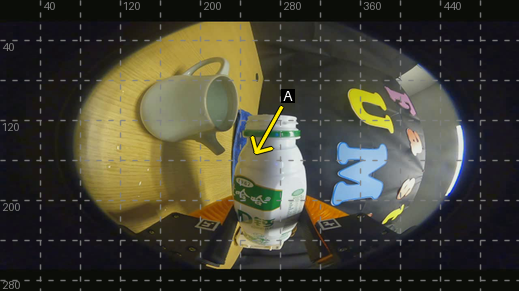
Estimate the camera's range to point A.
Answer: 0.085 meters
